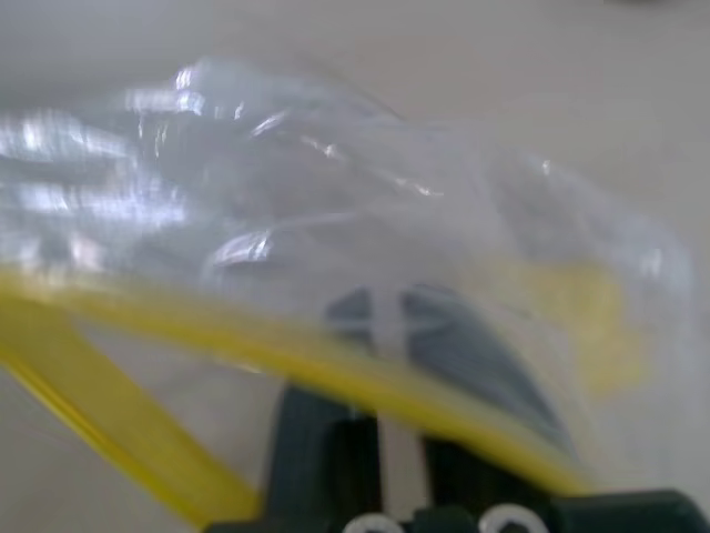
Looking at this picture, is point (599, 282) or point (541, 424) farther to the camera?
point (599, 282)

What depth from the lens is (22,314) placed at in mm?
150

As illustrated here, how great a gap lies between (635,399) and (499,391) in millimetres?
106

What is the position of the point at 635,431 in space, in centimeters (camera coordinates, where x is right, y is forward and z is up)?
(9.9, 14.8, -5.7)

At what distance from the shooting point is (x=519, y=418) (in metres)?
0.07

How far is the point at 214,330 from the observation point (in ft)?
0.47

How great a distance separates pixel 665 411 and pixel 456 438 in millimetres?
125

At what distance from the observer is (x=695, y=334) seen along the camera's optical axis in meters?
0.16

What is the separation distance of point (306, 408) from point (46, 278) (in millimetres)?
136

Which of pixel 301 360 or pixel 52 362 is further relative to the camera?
pixel 52 362

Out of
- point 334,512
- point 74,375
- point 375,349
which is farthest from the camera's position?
point 74,375

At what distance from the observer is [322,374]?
0.08 meters

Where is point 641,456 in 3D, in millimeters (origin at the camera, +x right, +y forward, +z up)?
(99, 144, -64)

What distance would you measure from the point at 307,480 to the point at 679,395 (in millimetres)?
153

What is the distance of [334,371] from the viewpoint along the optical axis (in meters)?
0.08

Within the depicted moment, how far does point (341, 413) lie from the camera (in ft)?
0.24

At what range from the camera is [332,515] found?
62mm

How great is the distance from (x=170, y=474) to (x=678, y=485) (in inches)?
6.58

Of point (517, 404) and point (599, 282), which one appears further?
point (599, 282)

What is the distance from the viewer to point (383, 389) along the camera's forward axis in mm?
79

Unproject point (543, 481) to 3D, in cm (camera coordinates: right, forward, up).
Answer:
(2.9, 6.3, -3.2)

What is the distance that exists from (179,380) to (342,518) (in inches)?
3.96

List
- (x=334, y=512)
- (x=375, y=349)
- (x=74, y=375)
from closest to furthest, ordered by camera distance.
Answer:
(x=334, y=512)
(x=375, y=349)
(x=74, y=375)
